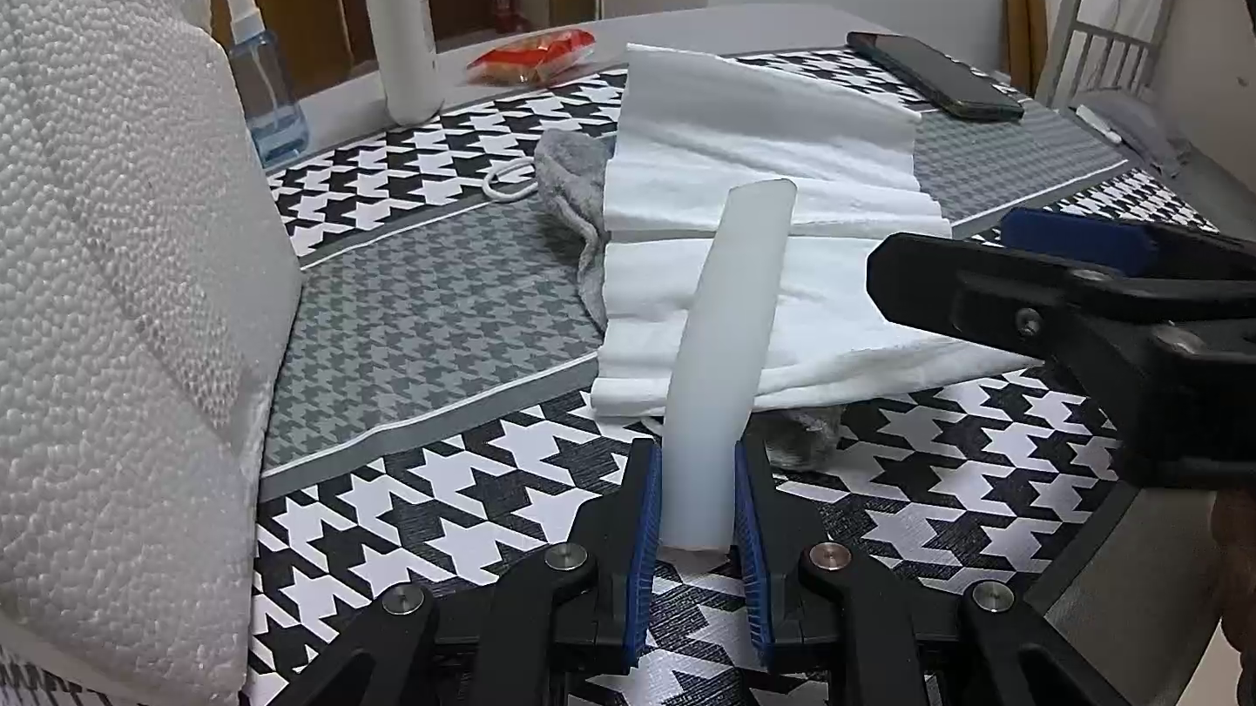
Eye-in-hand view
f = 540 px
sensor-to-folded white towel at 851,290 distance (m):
0.156
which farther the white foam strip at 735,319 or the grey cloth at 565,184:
grey cloth
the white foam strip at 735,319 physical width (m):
0.021
